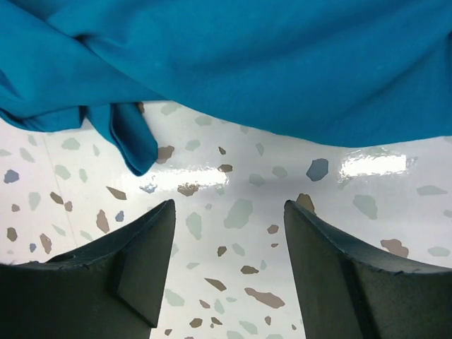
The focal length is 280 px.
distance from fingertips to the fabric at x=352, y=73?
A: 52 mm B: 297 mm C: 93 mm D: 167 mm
C: 93 mm
